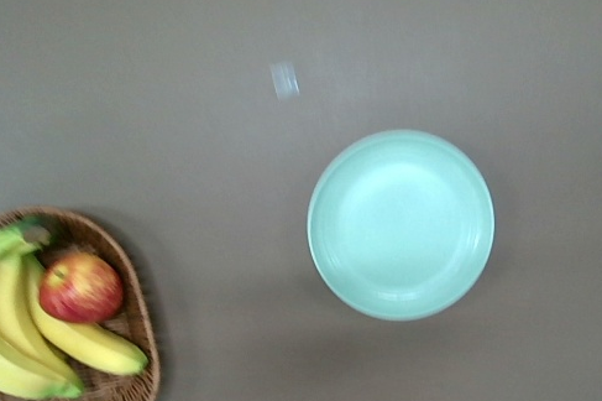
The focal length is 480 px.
the round pale mint-green shallow plate how wide
=> Roughly 0.196 m.
Can you tell how far the round pale mint-green shallow plate is from the camera?
=> Estimated at 0.525 m.
